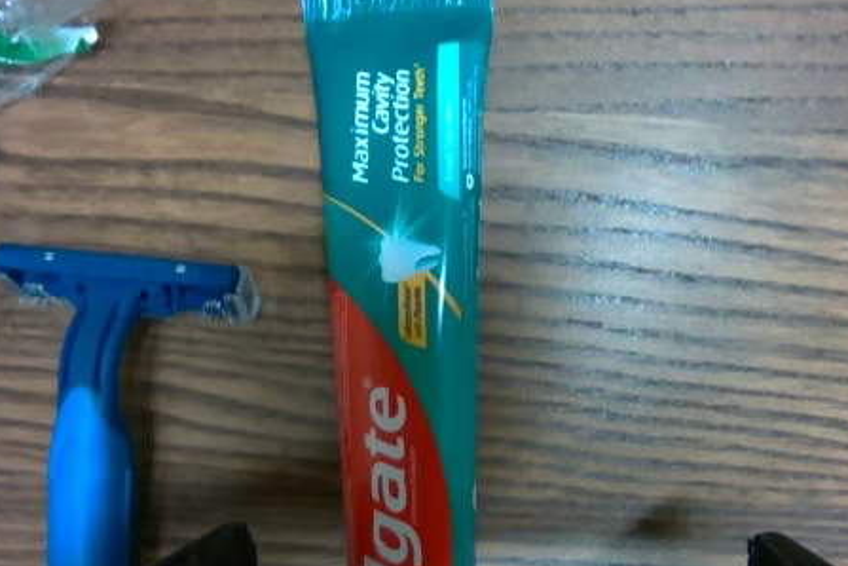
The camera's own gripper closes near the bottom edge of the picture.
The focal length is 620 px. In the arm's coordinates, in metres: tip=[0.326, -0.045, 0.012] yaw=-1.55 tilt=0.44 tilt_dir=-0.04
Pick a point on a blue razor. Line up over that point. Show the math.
Blue razor: pixel (118, 287)
Where the gripper would land: (498, 510)
Gap right in the picture ~ -0.064 m
Gap up in the picture ~ 0.040 m
Picture right, in the arm's axes = (cos(yaw), sin(yaw)) = (cos(-1.55), sin(-1.55)) = (0.021, -1.000)
Picture up, in the arm's axes = (-sin(yaw), cos(yaw)) = (1.000, 0.021)
Move = gap right * picture right + gap up * picture up = -0.064 * (0.021, -1.000) + 0.040 * (1.000, 0.021) = (0.039, 0.065) m
Goal = tip + move = (0.326, -0.045) + (0.039, 0.065) = (0.365, 0.020) m
Length of the move = sqrt(0.039**2 + 0.065**2) = 0.076 m
Already lined up (within 0.02 m)? 0.076 >= 0.02, so no
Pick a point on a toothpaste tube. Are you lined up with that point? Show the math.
Toothpaste tube: pixel (397, 42)
Where the gripper would land: (498, 510)
Gap right in the picture ~ -0.018 m
Gap up in the picture ~ 0.083 m
Picture right, in the arm's axes = (cos(yaw), sin(yaw)) = (cos(-1.55), sin(-1.55)) = (0.021, -1.000)
Picture up, in the arm's axes = (-sin(yaw), cos(yaw)) = (1.000, 0.021)
Move = gap right * picture right + gap up * picture up = -0.018 * (0.021, -1.000) + 0.083 * (1.000, 0.021) = (0.083, 0.020) m
Goal = tip + move = (0.326, -0.045) + (0.083, 0.020) = (0.409, -0.025) m
Length of the move = sqrt(0.083**2 + 0.020**2) = 0.085 m
Lined up (within 0.02 m)? 0.085 >= 0.02, so no
